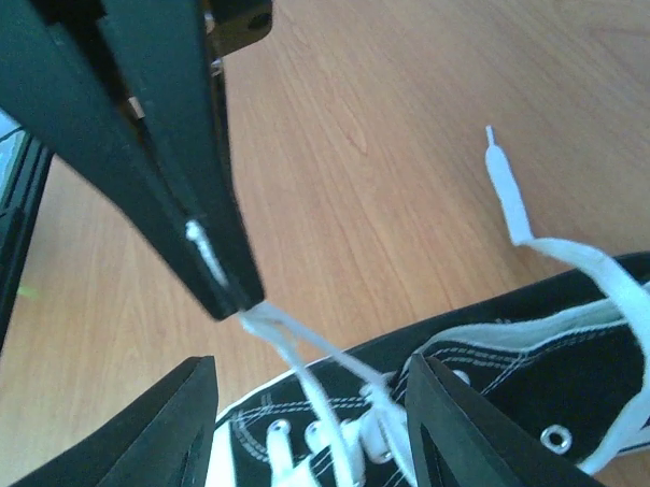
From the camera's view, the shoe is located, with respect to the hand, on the right.
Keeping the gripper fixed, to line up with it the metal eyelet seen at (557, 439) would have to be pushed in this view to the left.
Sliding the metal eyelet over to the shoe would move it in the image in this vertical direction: up.
